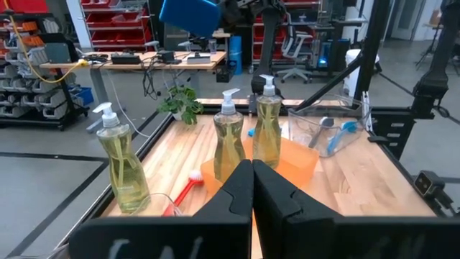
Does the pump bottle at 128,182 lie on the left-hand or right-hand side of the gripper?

left

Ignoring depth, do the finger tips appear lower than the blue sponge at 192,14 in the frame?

yes

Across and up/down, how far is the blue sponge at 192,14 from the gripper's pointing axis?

left by 8.4 centimetres, up by 11.2 centimetres

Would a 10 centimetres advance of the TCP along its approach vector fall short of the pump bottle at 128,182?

yes

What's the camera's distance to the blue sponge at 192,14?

42.4 centimetres

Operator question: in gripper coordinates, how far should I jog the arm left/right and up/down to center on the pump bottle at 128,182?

left by 22.8 centimetres, down by 20.9 centimetres

